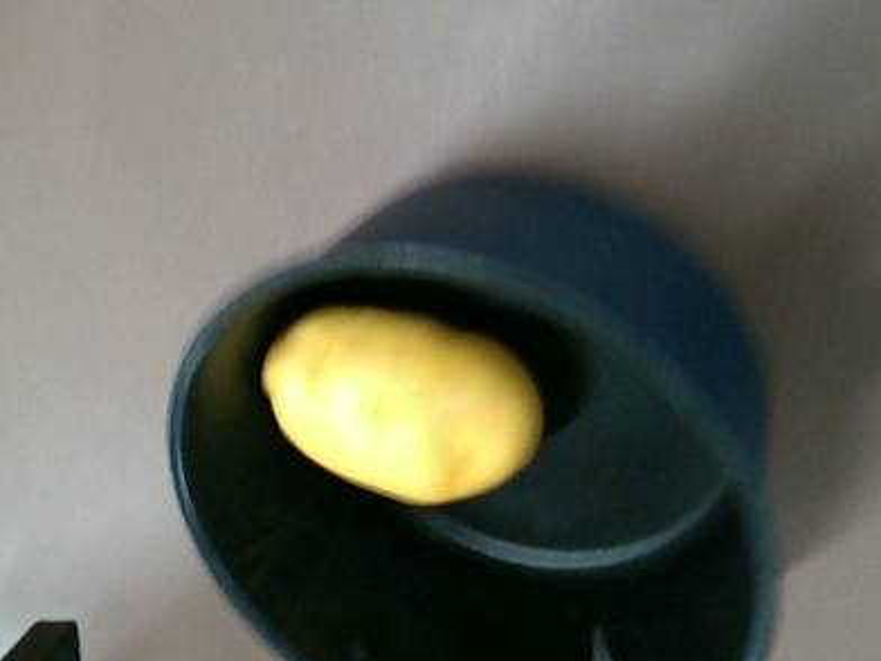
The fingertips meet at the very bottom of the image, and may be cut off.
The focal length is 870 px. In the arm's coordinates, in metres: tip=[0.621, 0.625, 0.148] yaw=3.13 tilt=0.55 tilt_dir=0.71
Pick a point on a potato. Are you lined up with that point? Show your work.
Potato: at (401, 405)
Where the gripper would land: (491, 417)
Error right in the picture: about -0.021 m
Error up in the picture: about 0.004 m
Picture right, in the arm's axes = (cos(yaw), sin(yaw)) = (cos(3.13), sin(3.13)) = (-1.000, 0.012)
Picture up, in the arm's axes = (-sin(yaw), cos(yaw)) = (-0.012, -1.000)
Move = error right * picture right + error up * picture up = -0.021 * (-1.000, 0.012) + 0.004 * (-0.012, -1.000) = (0.021, -0.004) m
Target = tip + move = (0.621, 0.625) + (0.021, -0.004) = (0.642, 0.621) m
Length of the move = sqrt(0.021^2 + (-0.004)^2) = 0.021 m
Lined up (within 0.02 m)? 0.021 >= 0.02, so no
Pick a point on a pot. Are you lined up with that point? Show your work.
Pot: at (688, 347)
Where the gripper would land: (491, 417)
Error right in the picture: about 0.048 m
Error up in the picture: about 0.031 m
Picture right, in the arm's axes = (cos(yaw), sin(yaw)) = (cos(3.13), sin(3.13)) = (-1.000, 0.012)
Picture up, in the arm's axes = (-sin(yaw), cos(yaw)) = (-0.012, -1.000)
Move = error right * picture right + error up * picture up = 0.048 * (-1.000, 0.012) + 0.031 * (-0.012, -1.000) = (-0.048, -0.030) m
Target = tip + move = (0.621, 0.625) + (-0.048, -0.030) = (0.573, 0.595) m
Length of the move = sqrt((-0.048)^2 + (-0.030)^2) = 0.057 m
Lined up (within 0.02 m)? 0.057 >= 0.02, so no
